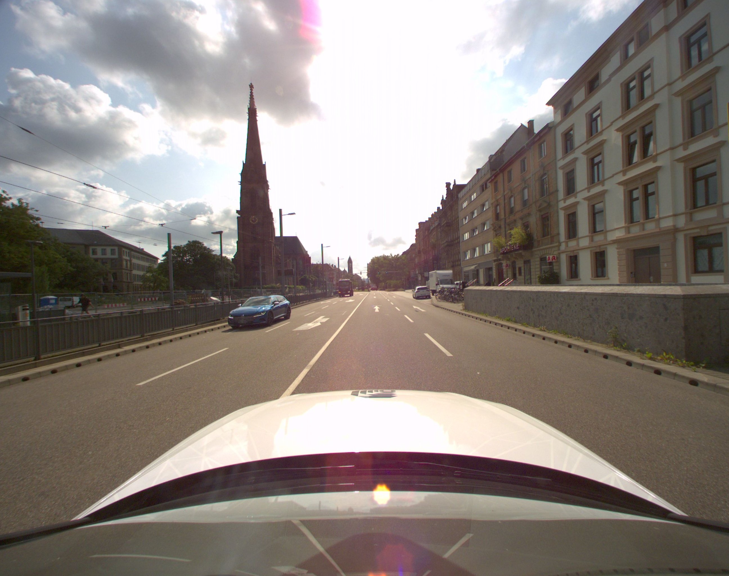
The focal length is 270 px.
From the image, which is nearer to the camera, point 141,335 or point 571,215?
point 141,335

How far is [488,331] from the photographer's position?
9271mm

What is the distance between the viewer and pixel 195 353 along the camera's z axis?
25.2 ft

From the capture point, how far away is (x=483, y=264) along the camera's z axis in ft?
133

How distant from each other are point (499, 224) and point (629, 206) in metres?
17.5

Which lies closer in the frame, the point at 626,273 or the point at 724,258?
the point at 724,258

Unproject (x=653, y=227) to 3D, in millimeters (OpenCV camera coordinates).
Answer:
(16429, -3328, 15775)

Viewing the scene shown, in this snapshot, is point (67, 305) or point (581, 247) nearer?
point (67, 305)

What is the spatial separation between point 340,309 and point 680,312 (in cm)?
1801

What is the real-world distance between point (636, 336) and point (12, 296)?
34.3 feet

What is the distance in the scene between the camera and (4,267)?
144 inches

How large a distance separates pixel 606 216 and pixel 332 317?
20.1 meters

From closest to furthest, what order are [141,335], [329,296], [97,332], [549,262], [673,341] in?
[673,341] < [97,332] < [141,335] < [549,262] < [329,296]

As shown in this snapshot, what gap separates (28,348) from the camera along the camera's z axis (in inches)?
149

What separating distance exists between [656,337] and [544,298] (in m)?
3.13

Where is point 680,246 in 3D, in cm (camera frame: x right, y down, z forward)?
(1700, -214, 1491)

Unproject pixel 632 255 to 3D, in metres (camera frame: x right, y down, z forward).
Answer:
(17.52, -2.03, 18.17)

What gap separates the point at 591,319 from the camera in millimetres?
6682

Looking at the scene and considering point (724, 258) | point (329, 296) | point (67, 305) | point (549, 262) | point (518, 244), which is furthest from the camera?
point (329, 296)

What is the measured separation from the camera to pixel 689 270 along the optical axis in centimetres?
1454

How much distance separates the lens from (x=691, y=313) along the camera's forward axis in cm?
545

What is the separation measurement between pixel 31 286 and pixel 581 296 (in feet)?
35.2

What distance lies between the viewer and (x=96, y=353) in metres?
7.61
